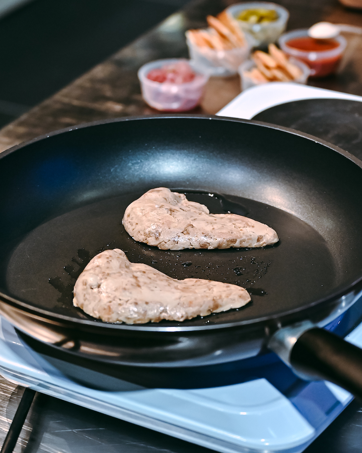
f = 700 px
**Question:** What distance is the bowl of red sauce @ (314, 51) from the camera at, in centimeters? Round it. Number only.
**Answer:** 84

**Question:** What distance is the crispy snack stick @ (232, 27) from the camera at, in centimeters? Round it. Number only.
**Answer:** 85

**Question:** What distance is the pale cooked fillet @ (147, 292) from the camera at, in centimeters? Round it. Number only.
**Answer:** 50

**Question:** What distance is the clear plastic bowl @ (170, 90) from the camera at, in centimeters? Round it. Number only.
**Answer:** 77

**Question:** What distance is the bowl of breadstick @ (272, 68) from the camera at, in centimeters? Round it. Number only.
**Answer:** 79

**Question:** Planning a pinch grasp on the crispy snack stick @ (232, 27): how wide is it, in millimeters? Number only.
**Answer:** 13

